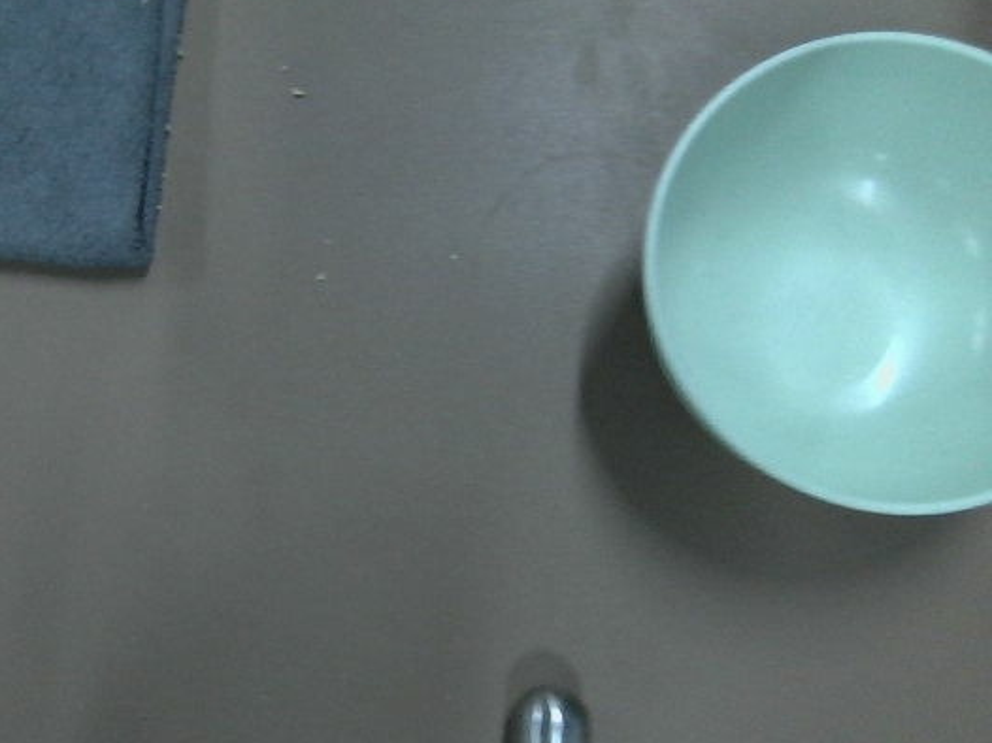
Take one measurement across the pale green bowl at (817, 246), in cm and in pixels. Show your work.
True size ≈ 12.7 cm
Opposite edges: (817, 42), (817, 496)
Apparent size = 496 - 42 = 454 px
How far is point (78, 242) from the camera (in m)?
0.299
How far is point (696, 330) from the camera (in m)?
0.277
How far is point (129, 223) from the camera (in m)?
0.297
